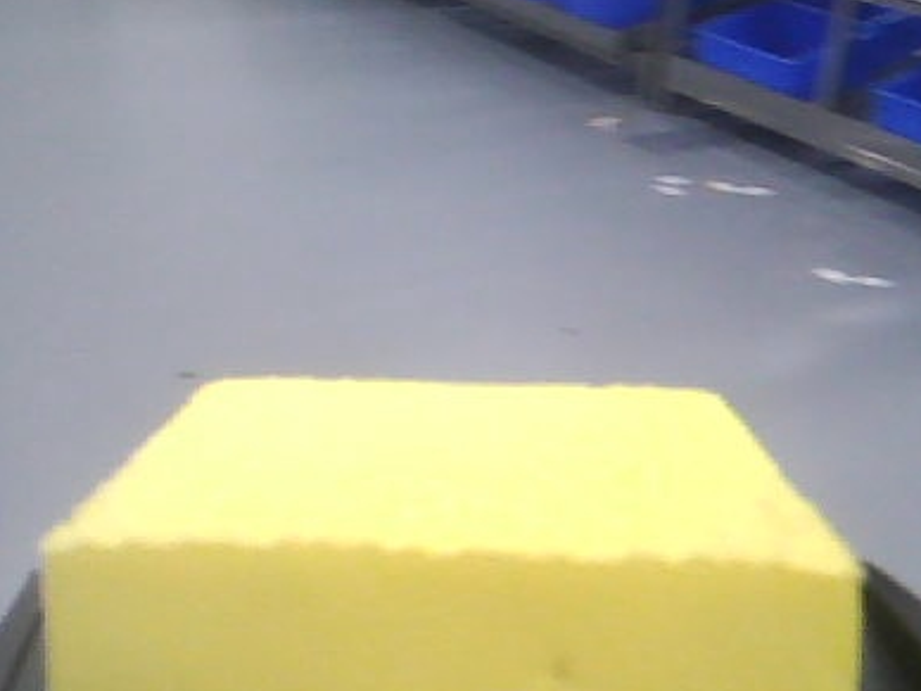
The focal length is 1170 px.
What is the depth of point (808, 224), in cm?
278.1
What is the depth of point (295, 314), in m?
2.312
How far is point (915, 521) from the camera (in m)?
1.758
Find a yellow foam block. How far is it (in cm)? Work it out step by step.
Location: (452, 675)
Edges: (48, 656), (860, 656)
Size in pixels = 860 - 48 = 812 px
True size ~ 5.3 cm
Depth = focal length * true size / size in pixels = 1170 * 5.3 / 812 = 7.6 cm
